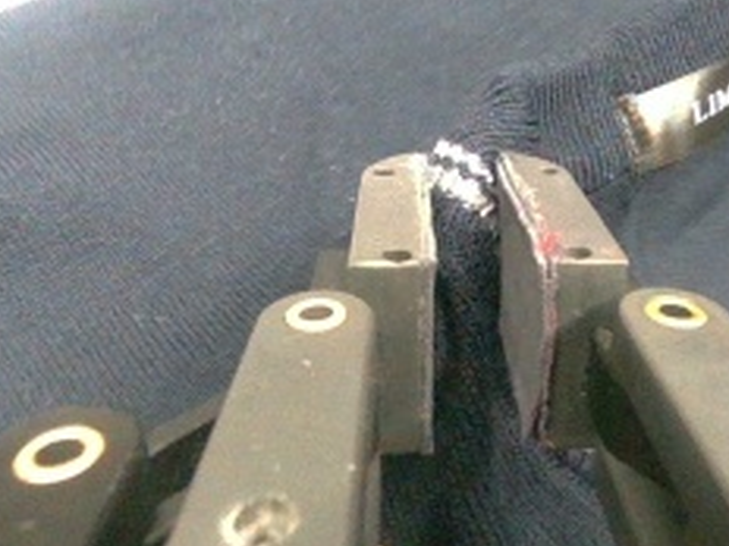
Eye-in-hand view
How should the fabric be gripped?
Pinch a fold gently, without snagging it.
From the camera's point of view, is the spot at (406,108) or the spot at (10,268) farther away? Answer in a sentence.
That's the spot at (406,108).
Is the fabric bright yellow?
No, the fabric is dark navy blue.
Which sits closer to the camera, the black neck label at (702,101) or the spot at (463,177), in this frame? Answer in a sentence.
The spot at (463,177) is nearer.
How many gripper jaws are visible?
There are two gripper jaws.
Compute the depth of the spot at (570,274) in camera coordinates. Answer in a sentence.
I'd estimate 8.7 centimetres.
